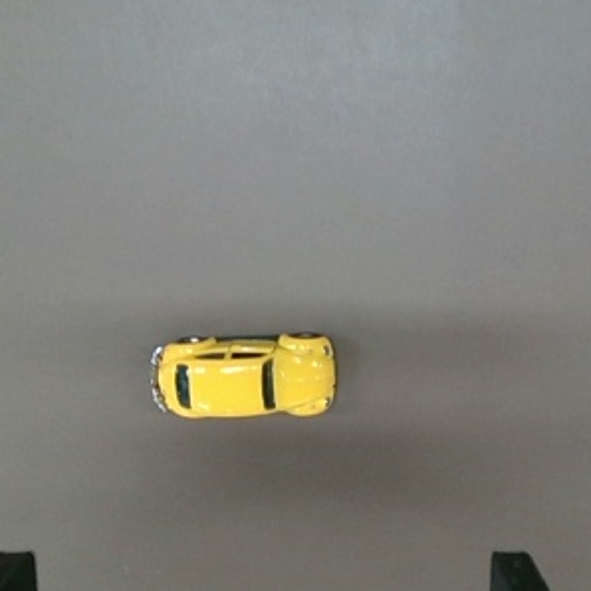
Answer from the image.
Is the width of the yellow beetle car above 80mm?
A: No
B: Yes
A
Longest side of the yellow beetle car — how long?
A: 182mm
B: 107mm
B
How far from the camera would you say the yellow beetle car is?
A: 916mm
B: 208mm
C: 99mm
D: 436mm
D
